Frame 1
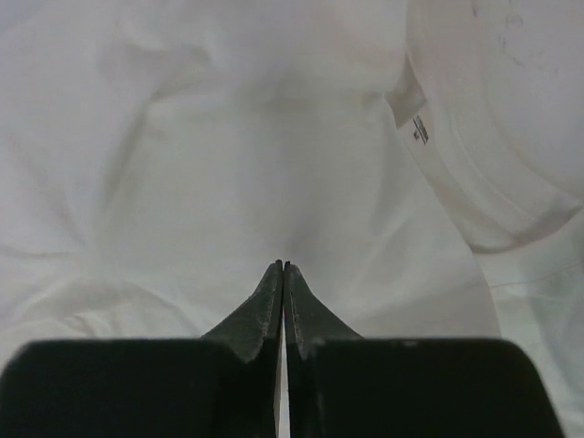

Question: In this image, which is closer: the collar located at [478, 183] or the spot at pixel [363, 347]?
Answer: spot at pixel [363, 347]

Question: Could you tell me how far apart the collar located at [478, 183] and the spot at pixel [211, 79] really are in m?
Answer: 0.123

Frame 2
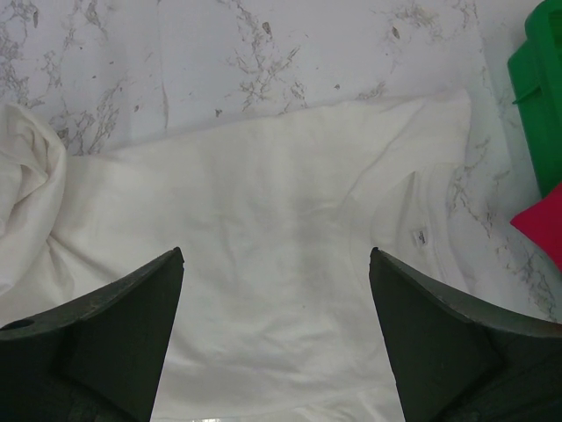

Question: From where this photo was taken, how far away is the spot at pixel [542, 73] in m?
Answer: 0.264

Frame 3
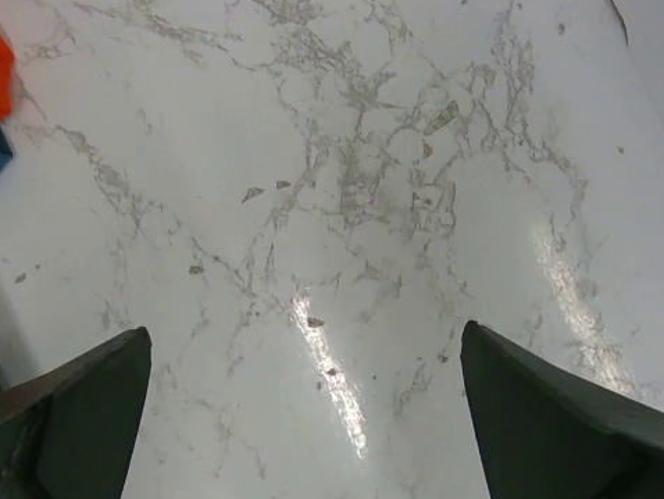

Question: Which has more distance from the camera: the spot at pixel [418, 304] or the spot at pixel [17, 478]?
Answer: spot at pixel [418, 304]

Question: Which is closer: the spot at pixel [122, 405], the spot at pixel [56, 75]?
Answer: spot at pixel [122, 405]

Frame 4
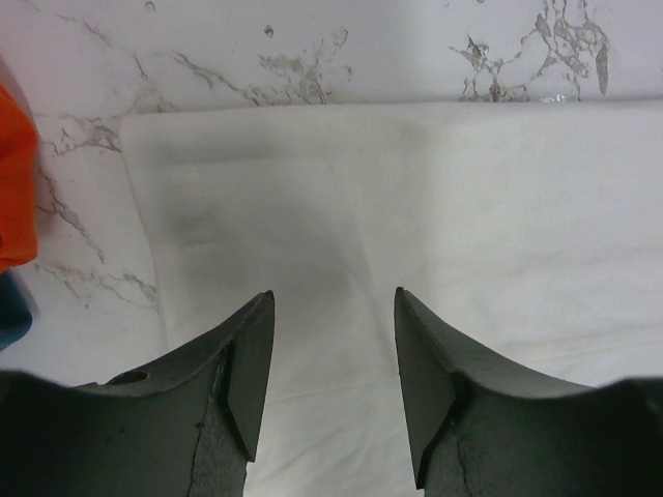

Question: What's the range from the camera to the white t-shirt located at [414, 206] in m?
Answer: 0.167

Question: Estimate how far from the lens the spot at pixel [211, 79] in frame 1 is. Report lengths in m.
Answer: 0.157

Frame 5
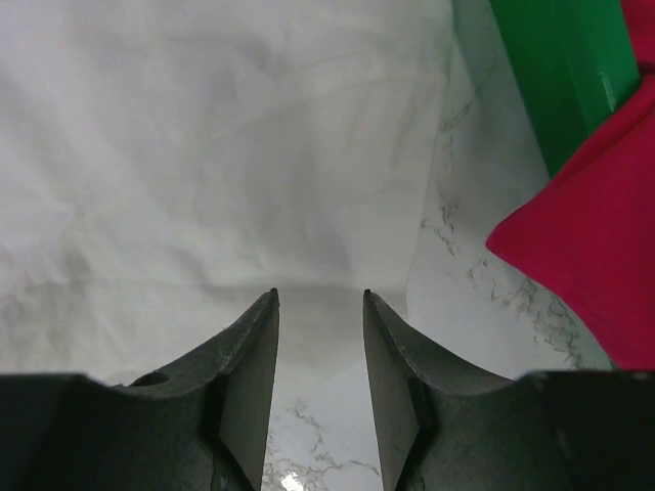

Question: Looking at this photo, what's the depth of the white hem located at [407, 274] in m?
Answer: 0.180

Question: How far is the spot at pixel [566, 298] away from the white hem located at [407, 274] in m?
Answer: 0.063

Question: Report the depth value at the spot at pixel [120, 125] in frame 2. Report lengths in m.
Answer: 0.343

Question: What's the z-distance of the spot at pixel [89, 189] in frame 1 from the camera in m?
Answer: 0.170

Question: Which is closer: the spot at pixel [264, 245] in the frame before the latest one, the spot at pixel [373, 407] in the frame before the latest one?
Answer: spot at pixel [264, 245] in the frame before the latest one

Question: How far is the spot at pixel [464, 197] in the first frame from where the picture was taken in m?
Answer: 0.159

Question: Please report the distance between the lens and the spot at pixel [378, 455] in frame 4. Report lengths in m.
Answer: 0.198

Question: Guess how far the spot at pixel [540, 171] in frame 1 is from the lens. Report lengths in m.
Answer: 0.155

